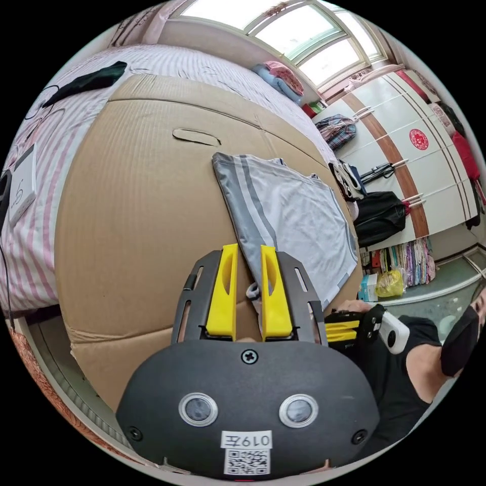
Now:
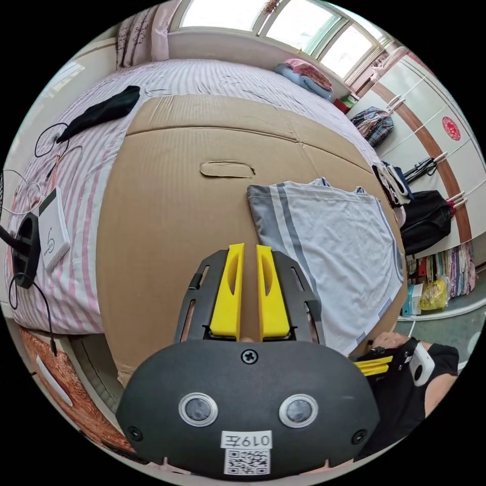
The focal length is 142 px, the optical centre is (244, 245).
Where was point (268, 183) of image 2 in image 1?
[232, 153]
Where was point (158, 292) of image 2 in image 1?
[119, 236]
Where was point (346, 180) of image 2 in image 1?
[302, 167]
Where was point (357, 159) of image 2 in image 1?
[315, 155]
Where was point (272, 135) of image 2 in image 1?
[238, 120]
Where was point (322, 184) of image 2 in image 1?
[280, 163]
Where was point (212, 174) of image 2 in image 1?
[182, 138]
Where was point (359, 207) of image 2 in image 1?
[313, 189]
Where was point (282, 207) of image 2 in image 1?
[244, 174]
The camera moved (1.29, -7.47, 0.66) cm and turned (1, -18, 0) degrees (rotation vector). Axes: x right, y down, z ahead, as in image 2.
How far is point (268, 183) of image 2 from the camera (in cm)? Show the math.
Same point in image 1: (232, 153)
Lens distortion: too large to triangulate
Estimated depth ~ 28.1 cm
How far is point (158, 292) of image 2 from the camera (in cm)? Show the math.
Same point in image 1: (119, 236)
Lens distortion: too large to triangulate
Estimated depth ~ 17.4 cm
